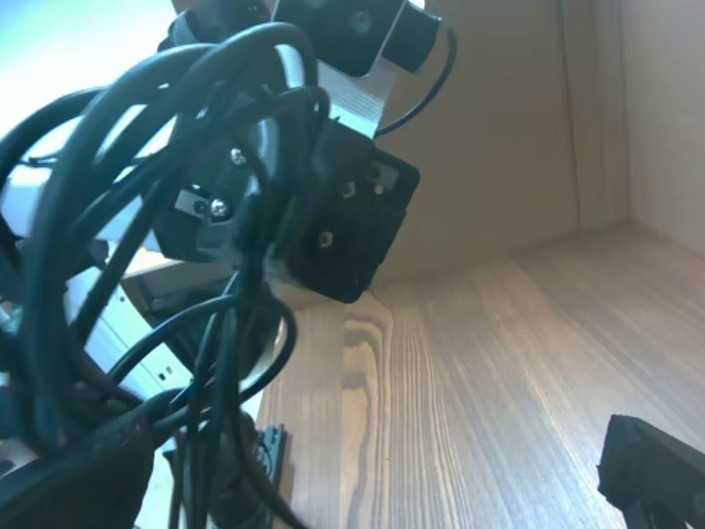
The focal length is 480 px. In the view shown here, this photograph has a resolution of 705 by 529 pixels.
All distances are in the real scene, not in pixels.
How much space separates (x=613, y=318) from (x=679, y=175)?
30.2cm

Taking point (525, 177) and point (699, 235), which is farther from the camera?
point (525, 177)

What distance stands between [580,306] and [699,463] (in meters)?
0.781

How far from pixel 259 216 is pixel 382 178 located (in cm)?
9.2

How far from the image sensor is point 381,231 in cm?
21.1

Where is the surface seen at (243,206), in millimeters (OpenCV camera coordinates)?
(-30, -16, 136)

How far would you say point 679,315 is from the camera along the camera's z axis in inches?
26.84

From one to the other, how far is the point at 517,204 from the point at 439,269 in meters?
0.215

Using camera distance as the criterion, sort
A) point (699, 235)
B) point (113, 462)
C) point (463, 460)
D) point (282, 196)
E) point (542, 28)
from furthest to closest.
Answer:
point (542, 28) > point (699, 235) > point (463, 460) > point (282, 196) > point (113, 462)

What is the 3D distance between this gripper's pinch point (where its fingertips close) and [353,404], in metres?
0.663

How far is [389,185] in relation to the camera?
21.1 cm

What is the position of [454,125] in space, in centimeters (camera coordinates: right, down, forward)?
(20.6, -27.9, 94.3)

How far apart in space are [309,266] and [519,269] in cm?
82.7

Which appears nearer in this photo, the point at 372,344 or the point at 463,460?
the point at 463,460

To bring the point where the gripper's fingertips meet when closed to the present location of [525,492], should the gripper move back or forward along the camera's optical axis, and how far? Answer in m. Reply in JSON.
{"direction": "forward", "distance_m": 0.413}

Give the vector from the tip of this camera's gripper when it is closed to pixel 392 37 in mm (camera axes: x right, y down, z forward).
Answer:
(10, -123, 89)

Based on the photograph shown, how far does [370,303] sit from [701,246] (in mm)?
621

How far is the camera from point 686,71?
71.0 cm

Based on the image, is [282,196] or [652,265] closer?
[282,196]

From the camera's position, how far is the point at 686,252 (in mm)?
821

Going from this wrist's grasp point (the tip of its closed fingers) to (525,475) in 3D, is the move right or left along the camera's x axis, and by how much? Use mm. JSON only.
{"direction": "right", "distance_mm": 191}

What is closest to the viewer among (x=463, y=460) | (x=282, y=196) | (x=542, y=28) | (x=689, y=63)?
(x=282, y=196)

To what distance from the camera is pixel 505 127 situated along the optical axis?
3.077 ft

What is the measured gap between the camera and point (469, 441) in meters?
0.596

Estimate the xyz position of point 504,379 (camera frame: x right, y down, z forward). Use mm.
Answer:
(221, 167, 676)

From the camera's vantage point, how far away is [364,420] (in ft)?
2.265

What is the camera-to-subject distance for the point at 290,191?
0.134m
